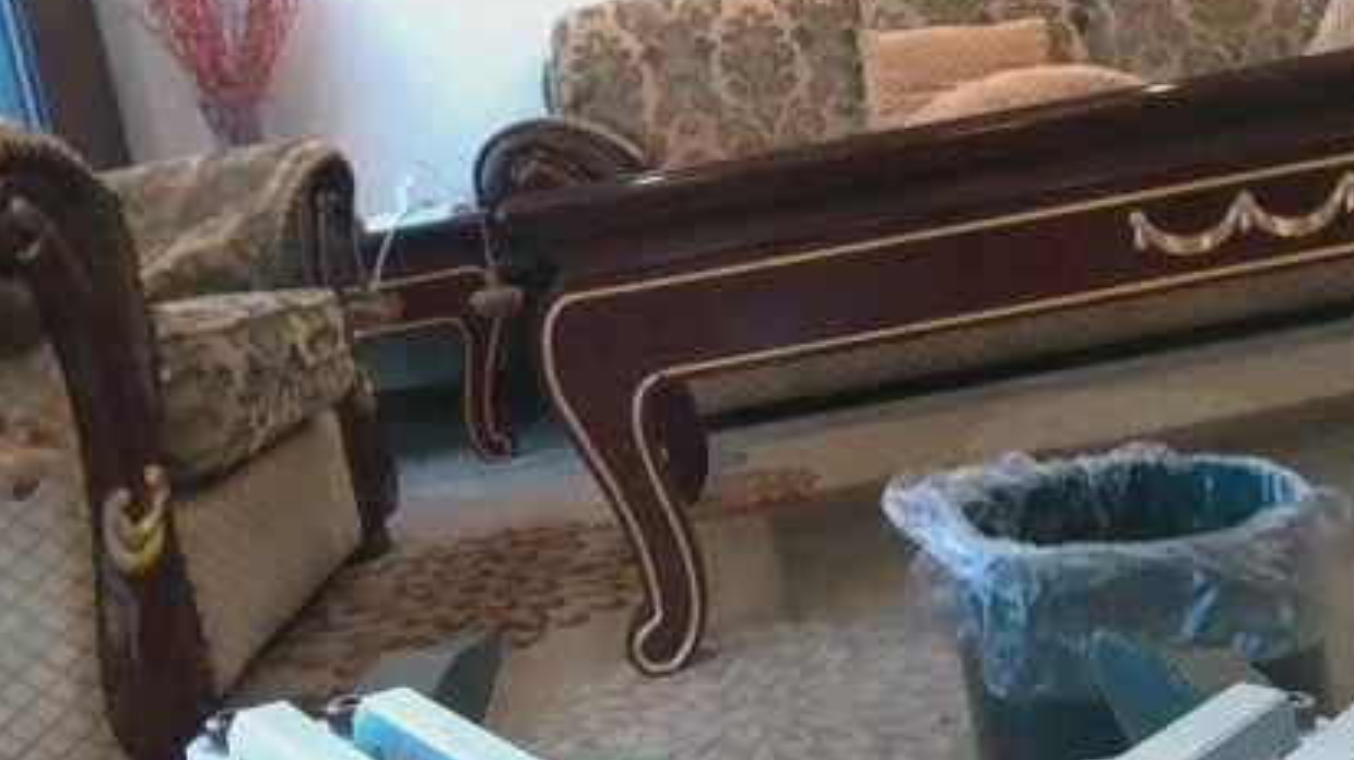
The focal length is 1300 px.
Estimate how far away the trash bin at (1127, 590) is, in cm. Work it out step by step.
Actual size: about 20.7 cm
Opposite edges: (951, 626), (1320, 552)
Size in the image = sqrt((1320 - 951)^2 + (626 - 552)^2) = 376 px
Distance = focal length * actual size / size in the image = 1300 * 20.7 / 376 = 71.6 cm
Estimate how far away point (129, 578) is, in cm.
121.7
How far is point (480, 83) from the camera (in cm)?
337.4
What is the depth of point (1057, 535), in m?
0.893
